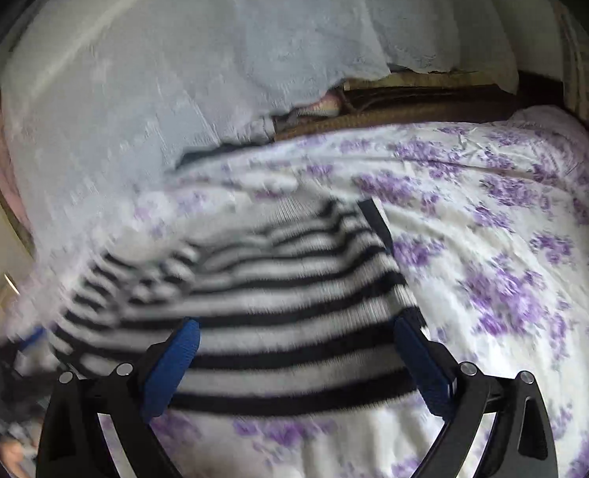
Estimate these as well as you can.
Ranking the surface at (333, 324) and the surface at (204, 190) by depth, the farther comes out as the surface at (204, 190).
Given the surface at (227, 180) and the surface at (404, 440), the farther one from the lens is the surface at (227, 180).
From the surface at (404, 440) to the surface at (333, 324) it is 77 mm.
